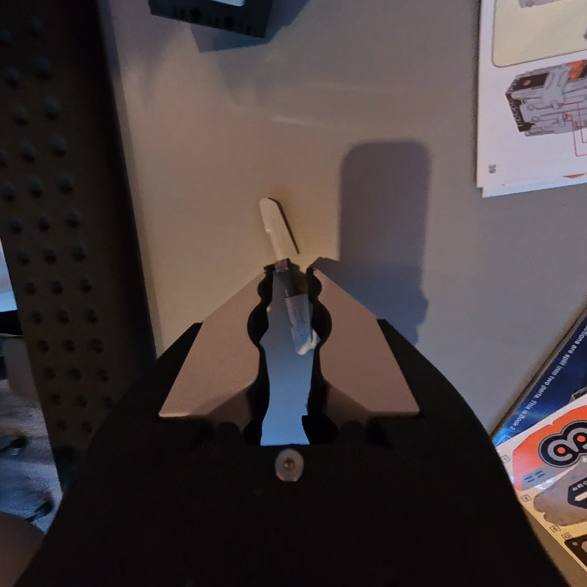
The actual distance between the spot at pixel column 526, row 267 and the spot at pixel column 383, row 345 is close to 0.114 metres.
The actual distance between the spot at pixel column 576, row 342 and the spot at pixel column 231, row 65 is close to 0.251 metres.
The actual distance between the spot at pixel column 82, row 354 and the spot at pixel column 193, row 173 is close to 0.150 metres.
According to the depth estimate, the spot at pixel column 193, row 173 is 0.162 metres from the camera.
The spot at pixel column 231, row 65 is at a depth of 0.148 metres.
